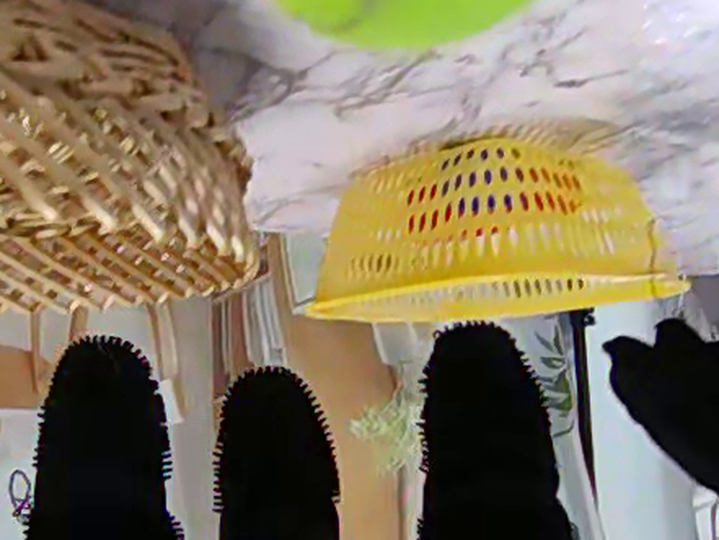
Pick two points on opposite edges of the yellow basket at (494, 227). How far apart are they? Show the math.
Actual size ~ 15.4 cm
Edges: (330, 238), (652, 217)
Size in pixels = sqrt((652 - 330)**2 + (238 - 217)**2) = 323 px
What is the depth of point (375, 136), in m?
0.41
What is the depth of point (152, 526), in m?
0.10
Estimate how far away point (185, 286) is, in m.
0.34
